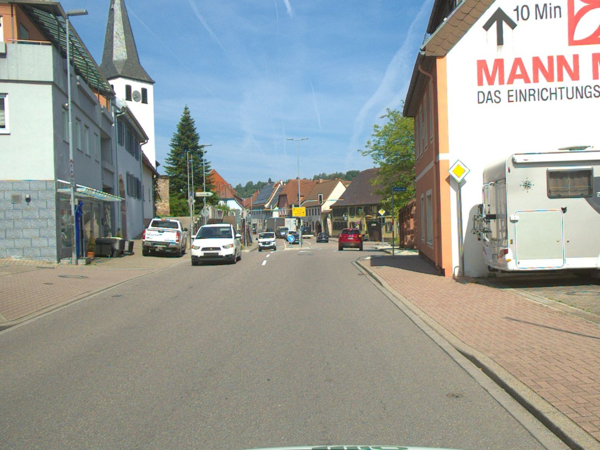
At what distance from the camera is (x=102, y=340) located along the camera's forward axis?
28.1ft

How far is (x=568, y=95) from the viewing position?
1569 cm

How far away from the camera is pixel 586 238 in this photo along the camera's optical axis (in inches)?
511

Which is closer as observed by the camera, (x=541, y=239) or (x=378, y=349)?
(x=378, y=349)

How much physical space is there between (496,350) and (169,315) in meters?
5.89

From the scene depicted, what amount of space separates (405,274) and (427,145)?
4.81 meters

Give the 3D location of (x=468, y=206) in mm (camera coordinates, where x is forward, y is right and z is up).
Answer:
(16164, 4562, 477)

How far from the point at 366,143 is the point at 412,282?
27794mm

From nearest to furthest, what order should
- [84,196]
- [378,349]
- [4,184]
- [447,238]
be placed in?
[378,349], [447,238], [4,184], [84,196]

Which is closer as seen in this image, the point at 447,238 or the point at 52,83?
the point at 447,238

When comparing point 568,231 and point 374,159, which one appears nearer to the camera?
point 568,231

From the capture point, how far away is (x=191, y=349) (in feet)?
24.4

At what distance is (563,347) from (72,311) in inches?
357

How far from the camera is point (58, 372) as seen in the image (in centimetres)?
671

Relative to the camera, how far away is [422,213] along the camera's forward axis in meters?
22.9

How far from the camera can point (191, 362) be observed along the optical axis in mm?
6814

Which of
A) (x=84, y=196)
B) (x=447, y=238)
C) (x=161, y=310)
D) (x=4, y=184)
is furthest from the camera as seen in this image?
(x=84, y=196)

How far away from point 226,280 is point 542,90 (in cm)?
983

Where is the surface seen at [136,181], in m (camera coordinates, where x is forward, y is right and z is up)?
(43.94, -11.66, 2.95)

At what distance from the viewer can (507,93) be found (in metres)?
16.0

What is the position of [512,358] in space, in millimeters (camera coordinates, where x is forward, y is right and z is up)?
(6370, 2261, -1358)

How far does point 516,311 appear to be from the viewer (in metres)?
9.77

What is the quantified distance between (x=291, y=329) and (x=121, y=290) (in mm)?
7906
